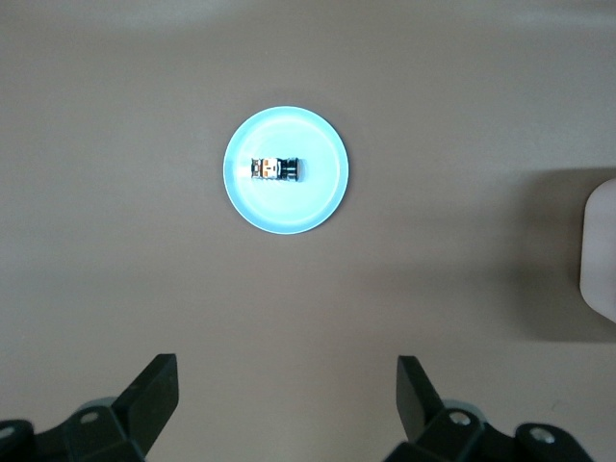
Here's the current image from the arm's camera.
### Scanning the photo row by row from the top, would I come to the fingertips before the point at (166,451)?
Yes.

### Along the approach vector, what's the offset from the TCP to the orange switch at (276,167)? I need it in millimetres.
Still 383 mm.

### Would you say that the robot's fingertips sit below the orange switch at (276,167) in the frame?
Yes.

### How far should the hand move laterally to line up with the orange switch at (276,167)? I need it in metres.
Just about 0.039 m to the left.

